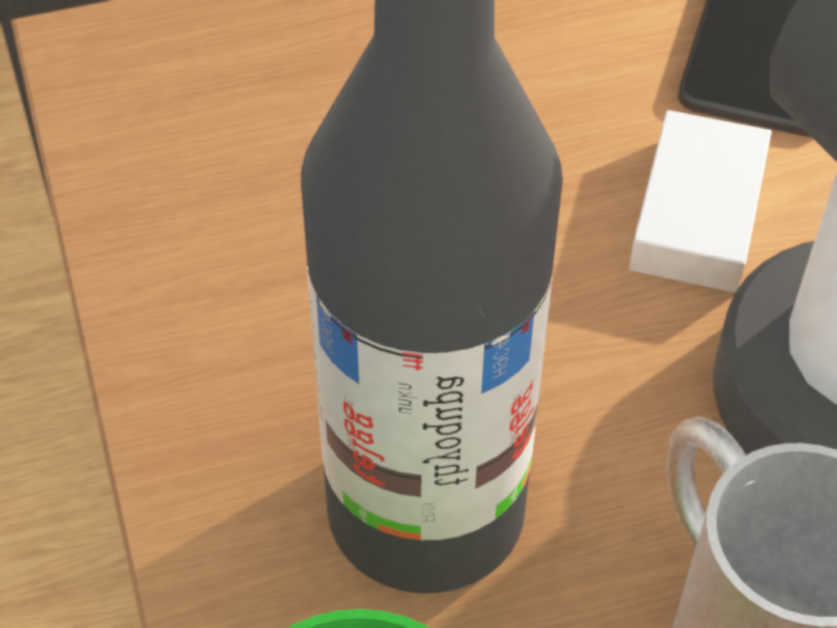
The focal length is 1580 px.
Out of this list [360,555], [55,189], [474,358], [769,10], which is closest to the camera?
[474,358]

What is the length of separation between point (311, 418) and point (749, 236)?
0.198m

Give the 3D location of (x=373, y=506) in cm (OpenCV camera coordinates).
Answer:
(-1.5, 6.6, 54.1)

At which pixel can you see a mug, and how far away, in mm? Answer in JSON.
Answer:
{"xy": [756, 532], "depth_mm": 551}

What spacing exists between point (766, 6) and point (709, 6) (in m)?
0.028

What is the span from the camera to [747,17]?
0.761 metres

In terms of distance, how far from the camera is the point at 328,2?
0.778m

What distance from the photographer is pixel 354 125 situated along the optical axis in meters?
0.425

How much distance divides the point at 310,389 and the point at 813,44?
247mm

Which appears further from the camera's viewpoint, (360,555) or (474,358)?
(360,555)

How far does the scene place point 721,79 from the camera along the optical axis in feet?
2.412

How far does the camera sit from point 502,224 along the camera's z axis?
0.432 meters

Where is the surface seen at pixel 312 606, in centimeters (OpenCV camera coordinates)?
(-3.9, 10.7, 57.8)

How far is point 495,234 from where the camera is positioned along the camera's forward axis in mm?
433

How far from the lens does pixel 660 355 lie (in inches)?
25.52

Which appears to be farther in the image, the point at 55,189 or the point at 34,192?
the point at 34,192

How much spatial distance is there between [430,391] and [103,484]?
49.97 inches

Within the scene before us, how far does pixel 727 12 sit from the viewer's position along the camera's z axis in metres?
0.763
